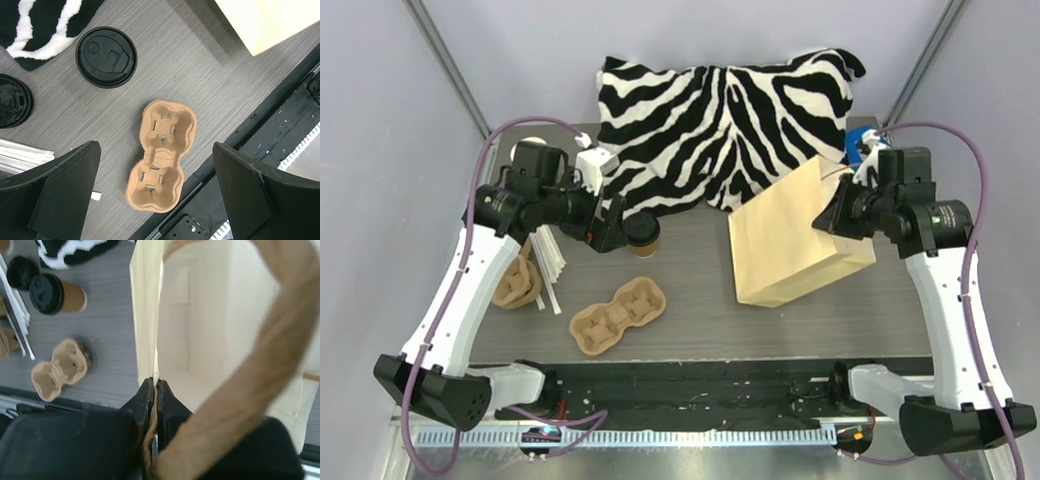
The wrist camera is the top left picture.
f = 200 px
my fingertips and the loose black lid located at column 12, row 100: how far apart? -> approximately 31.0cm
